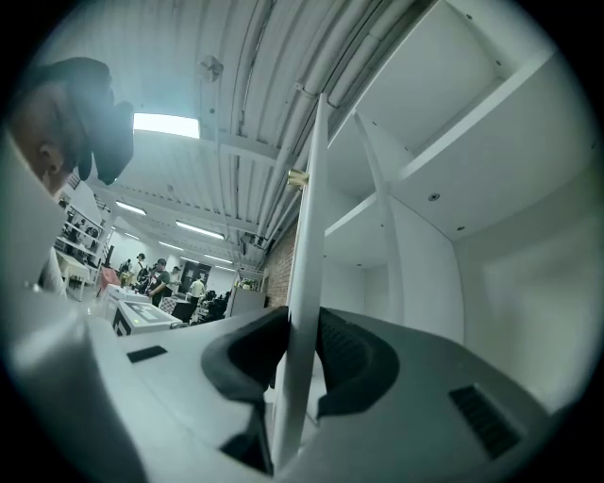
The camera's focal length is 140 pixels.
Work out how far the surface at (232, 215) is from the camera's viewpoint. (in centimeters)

278.3 centimeters

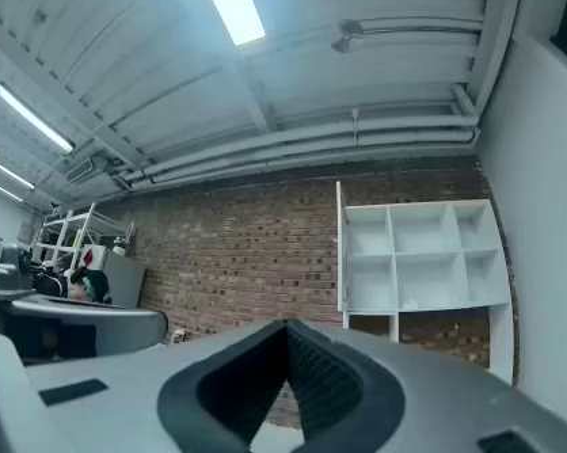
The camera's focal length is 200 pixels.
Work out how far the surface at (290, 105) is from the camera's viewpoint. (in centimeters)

164.0 centimeters

